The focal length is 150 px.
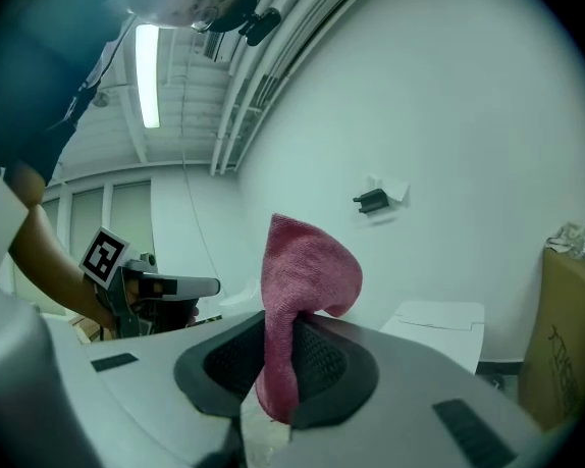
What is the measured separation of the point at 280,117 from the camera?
4.583 feet

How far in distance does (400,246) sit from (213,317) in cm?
252.7

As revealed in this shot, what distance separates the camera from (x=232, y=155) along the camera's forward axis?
2.294 metres

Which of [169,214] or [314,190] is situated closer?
[314,190]

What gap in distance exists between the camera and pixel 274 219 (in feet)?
0.380

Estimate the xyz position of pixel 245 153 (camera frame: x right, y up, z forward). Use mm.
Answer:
(-712, 1244, 2166)

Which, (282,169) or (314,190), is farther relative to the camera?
(282,169)

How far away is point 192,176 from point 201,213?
27.09 inches

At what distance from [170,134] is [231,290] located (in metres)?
2.526

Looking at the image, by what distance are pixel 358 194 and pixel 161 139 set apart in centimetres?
259.2

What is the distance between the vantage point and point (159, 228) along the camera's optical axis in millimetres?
1874

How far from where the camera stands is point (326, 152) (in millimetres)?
1054

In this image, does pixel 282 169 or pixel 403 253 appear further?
pixel 282 169

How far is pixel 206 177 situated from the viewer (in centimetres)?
237.7

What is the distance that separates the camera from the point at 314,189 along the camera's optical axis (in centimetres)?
120.5

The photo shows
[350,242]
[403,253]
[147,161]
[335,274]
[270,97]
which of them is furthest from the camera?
[147,161]

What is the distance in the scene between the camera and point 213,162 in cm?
209.6

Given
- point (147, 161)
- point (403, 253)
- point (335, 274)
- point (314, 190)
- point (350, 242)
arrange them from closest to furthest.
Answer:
point (335, 274) < point (403, 253) < point (350, 242) < point (314, 190) < point (147, 161)

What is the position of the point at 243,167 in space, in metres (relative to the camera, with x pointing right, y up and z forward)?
(-0.782, 1.072, 2.311)

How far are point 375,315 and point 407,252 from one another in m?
0.475

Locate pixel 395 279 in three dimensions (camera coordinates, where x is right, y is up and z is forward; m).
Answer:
(0.595, -0.257, 0.782)

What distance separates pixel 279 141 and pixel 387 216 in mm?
1272

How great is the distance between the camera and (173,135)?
162.5 centimetres
